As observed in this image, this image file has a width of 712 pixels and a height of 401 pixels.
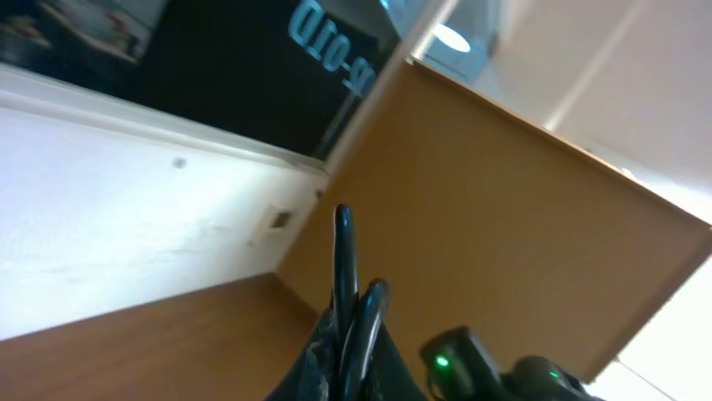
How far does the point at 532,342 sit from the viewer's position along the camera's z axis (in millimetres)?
908

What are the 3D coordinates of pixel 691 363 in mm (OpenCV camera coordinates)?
(1768, 857, 1894)

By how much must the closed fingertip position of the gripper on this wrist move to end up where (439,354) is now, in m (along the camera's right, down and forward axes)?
(0.098, 0.145, 0.325)

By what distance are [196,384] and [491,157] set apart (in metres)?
0.85

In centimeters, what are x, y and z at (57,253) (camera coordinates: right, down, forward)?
(-43.4, 7.5, 51.7)

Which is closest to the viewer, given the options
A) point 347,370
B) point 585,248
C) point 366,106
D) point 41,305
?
point 347,370

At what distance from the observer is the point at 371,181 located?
1.09 metres

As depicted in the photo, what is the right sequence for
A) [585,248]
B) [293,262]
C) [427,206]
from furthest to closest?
[293,262]
[427,206]
[585,248]

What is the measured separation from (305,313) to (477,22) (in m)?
1.57

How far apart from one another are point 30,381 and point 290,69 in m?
0.67

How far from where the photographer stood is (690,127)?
1653 millimetres

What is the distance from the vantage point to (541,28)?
1.84 meters

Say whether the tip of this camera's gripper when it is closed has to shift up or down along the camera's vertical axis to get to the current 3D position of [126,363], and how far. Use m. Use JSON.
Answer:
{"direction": "down", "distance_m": 0.242}

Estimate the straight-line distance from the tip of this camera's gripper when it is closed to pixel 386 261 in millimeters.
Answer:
980

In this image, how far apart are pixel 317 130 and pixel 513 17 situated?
56.10 inches

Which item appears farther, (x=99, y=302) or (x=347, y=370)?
(x=99, y=302)

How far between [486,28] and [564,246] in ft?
4.43

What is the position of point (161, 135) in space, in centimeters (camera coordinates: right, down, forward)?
(-29.8, -10.1, 55.0)

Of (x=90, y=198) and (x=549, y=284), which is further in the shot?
(x=549, y=284)

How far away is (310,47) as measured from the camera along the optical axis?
771mm

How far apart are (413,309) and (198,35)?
840 millimetres

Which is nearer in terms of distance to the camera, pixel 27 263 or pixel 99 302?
pixel 27 263

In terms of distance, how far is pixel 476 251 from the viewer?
3.175 ft

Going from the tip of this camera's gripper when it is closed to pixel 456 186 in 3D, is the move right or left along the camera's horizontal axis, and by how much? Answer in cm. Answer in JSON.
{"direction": "right", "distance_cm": 27.5}

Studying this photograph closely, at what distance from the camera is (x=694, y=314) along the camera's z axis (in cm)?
188.6

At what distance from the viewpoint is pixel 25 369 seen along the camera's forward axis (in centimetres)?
51.2

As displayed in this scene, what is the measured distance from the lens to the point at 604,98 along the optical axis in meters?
1.76
